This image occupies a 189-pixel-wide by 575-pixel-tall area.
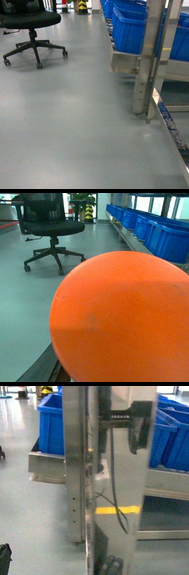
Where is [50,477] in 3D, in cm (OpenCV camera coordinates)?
(-16.0, -1.2, 82.6)

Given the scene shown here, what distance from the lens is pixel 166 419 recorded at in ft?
3.00

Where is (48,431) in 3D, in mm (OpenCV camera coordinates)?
(-157, -166, 788)

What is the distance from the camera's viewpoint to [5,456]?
1772 mm

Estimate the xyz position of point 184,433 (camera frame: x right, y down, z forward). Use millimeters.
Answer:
(317, -164, 842)

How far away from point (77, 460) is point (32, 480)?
0.706 ft

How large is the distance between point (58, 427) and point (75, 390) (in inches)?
7.12

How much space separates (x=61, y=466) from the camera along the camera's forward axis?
0.80 m

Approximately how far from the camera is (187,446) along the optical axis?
0.87 meters

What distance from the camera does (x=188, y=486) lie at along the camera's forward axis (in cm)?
87.4

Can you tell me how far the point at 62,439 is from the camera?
79.8cm

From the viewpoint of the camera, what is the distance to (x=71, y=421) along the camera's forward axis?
0.67 meters

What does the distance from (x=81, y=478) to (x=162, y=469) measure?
0.31m

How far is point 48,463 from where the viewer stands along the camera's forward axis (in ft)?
2.59

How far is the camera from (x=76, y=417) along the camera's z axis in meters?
0.66
